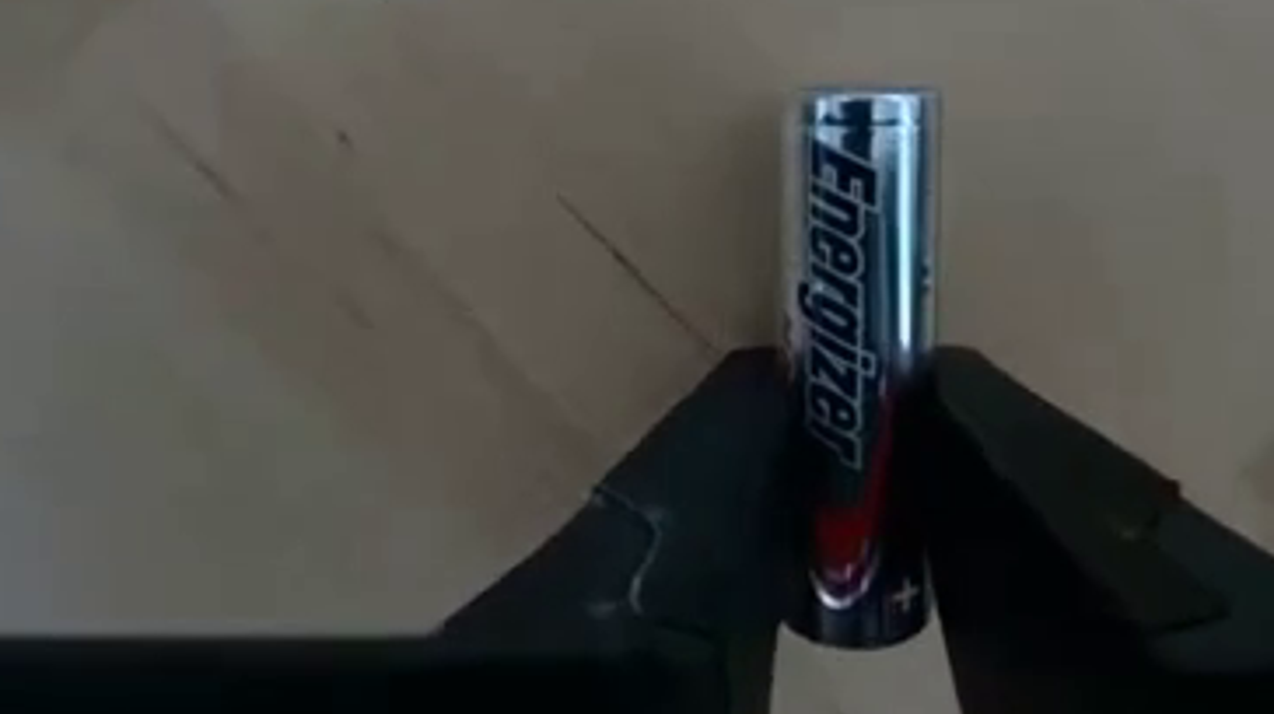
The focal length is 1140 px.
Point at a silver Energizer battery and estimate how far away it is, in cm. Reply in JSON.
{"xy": [862, 358], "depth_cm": 8.8}
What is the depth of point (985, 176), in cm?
10.8
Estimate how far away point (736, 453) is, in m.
0.079
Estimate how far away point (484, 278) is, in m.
0.105
